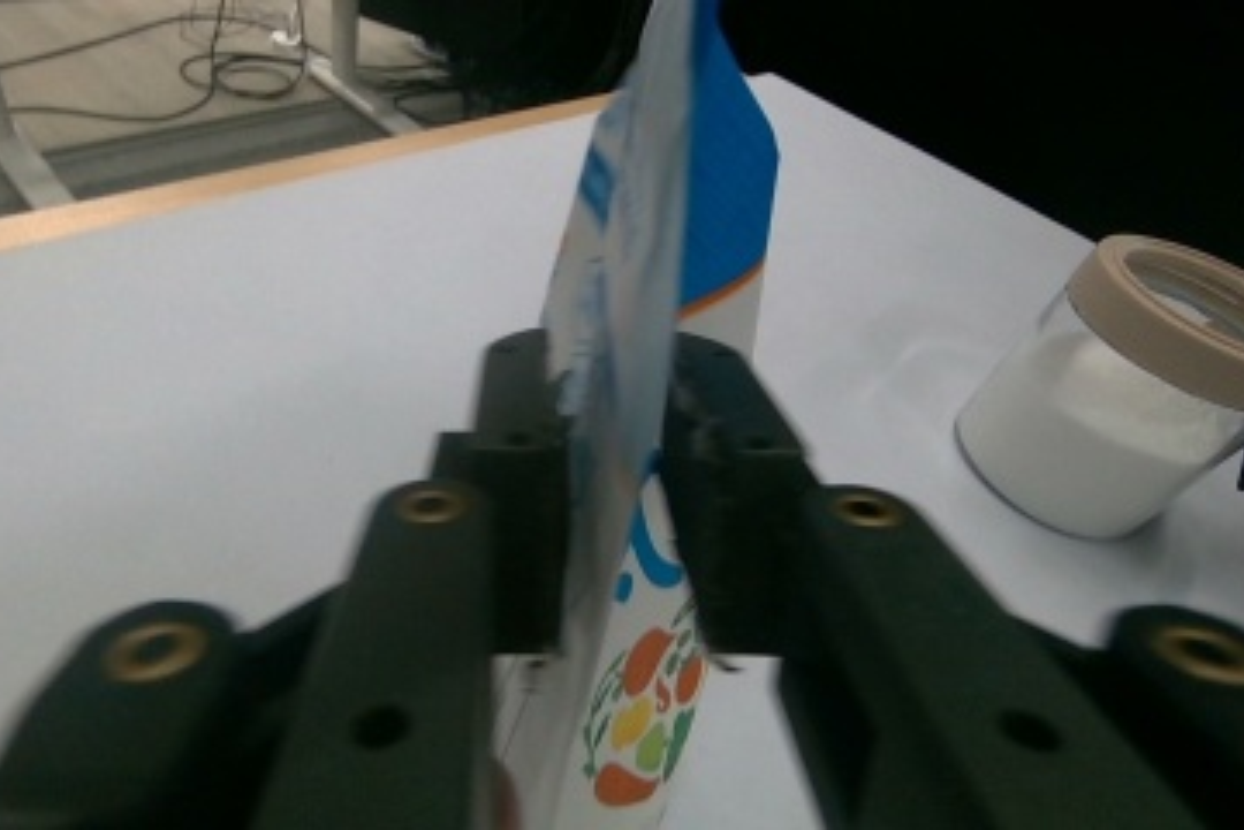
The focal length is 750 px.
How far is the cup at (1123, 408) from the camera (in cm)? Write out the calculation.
Real size ≈ 11.5 cm
Edges: (1036, 516), (1238, 270)
Apparent size = √((1238 - 1036)² + (516 - 270)²) = 318 px
Distance from the camera = focal length · real size / apparent size = 750 · 11.5 / 318 = 27.1 cm
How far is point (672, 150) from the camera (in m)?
0.09
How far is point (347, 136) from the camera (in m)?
1.75
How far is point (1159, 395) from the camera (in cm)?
25.0
